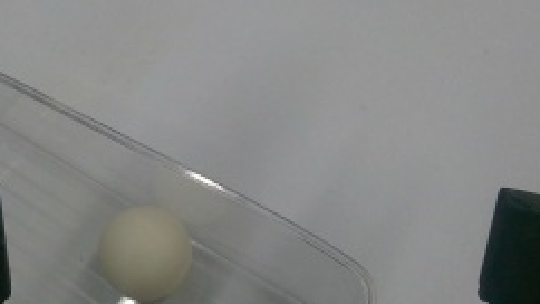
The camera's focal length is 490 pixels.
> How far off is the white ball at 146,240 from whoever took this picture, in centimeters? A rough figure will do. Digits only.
20
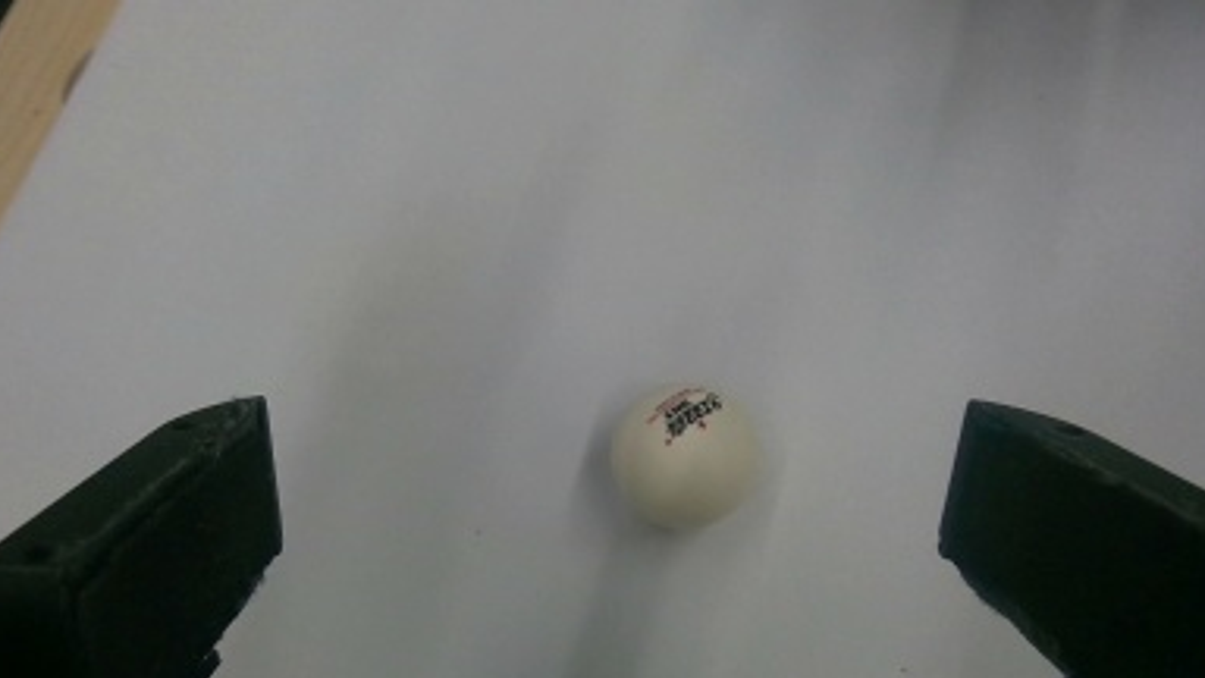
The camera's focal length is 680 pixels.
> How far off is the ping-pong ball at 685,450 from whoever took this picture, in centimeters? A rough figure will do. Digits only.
17
